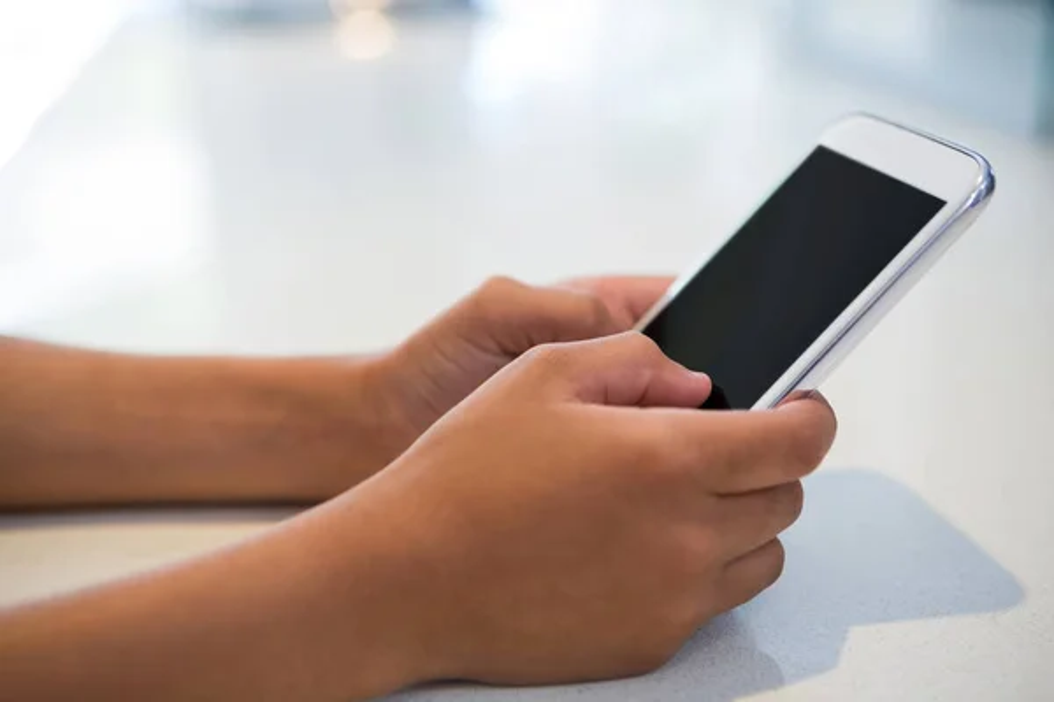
range to the smartphone at (821, 262): 45.3 cm
farthest of pixel (798, 595) and pixel (1023, 316): Pixel (1023, 316)
pixel (900, 214) distance from lens: 43.8 cm
true distance the smartphone at (821, 262) to pixel (798, 595): 8.4 cm
distance from camera to pixel (343, 576): 39.0 cm
real distance pixel (1023, 316) to pixel (343, 576): 31.1 cm
